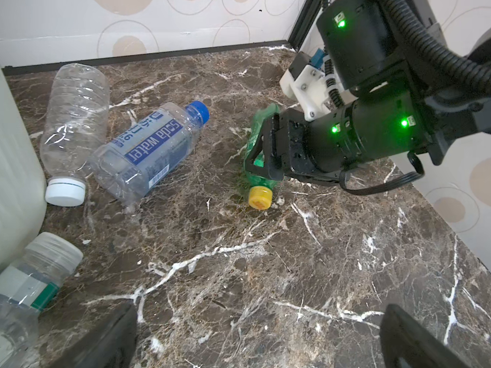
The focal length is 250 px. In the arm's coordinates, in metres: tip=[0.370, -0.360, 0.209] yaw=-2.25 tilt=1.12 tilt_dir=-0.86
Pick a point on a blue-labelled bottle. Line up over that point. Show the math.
Blue-labelled bottle: at (138, 157)
Spot straight below the gripper: (188, 349)
Error right in the image: about -0.084 m
Error up in the image: about 0.156 m
Image right, in the arm's axes = (cos(yaw), sin(yaw)) = (cos(-2.25), sin(-2.25)) = (-0.628, -0.778)
Image up, in the arm's axes = (-sin(yaw), cos(yaw)) = (0.778, -0.628)
Move = error right * image right + error up * image up = -0.084 * (-0.628, -0.778) + 0.156 * (0.778, -0.628) = (0.174, -0.033) m
Target = tip + move = (0.370, -0.360) + (0.174, -0.033) = (0.544, -0.393) m
Distance to move = sqrt(0.174^2 + (-0.033)^2) = 0.177 m
Already lined up (within 0.02 m)? 0.177 >= 0.02, so no
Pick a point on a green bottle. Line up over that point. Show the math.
Green bottle: at (260, 199)
Spot straight below the gripper: (188, 349)
Error right in the image: about 0.066 m
Error up in the image: about 0.154 m
Image right, in the arm's axes = (cos(yaw), sin(yaw)) = (cos(-2.25), sin(-2.25)) = (-0.628, -0.778)
Image up, in the arm's axes = (-sin(yaw), cos(yaw)) = (0.778, -0.628)
Move = error right * image right + error up * image up = 0.066 * (-0.628, -0.778) + 0.154 * (0.778, -0.628) = (0.078, -0.148) m
Target = tip + move = (0.370, -0.360) + (0.078, -0.148) = (0.448, -0.508) m
Distance to move = sqrt(0.078^2 + (-0.148)^2) = 0.167 m
Already lined up (within 0.02 m)? 0.167 >= 0.02, so no
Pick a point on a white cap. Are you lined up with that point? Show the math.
White cap: at (65, 192)
Spot straight below the gripper: (188, 349)
Error right in the image: about -0.144 m
Error up in the image: about 0.121 m
Image right, in the arm's axes = (cos(yaw), sin(yaw)) = (cos(-2.25), sin(-2.25)) = (-0.628, -0.778)
Image up, in the arm's axes = (-sin(yaw), cos(yaw)) = (0.778, -0.628)
Move = error right * image right + error up * image up = -0.144 * (-0.628, -0.778) + 0.121 * (0.778, -0.628) = (0.185, 0.036) m
Target = tip + move = (0.370, -0.360) + (0.185, 0.036) = (0.555, -0.324) m
Distance to move = sqrt(0.185^2 + 0.036^2) = 0.188 m
Lined up (within 0.02 m)? 0.188 >= 0.02, so no
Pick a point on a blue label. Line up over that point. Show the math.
Blue label: at (172, 127)
Spot straight below the gripper: (188, 349)
Error right in the image: about -0.058 m
Error up in the image: about 0.207 m
Image right, in the arm's axes = (cos(yaw), sin(yaw)) = (cos(-2.25), sin(-2.25)) = (-0.628, -0.778)
Image up, in the arm's axes = (-sin(yaw), cos(yaw)) = (0.778, -0.628)
Move = error right * image right + error up * image up = -0.058 * (-0.628, -0.778) + 0.207 * (0.778, -0.628) = (0.197, -0.085) m
Target = tip + move = (0.370, -0.360) + (0.197, -0.085) = (0.567, -0.445) m
Distance to move = sqrt(0.197^2 + (-0.085)^2) = 0.215 m
Already lined up (within 0.02 m)? 0.215 >= 0.02, so no
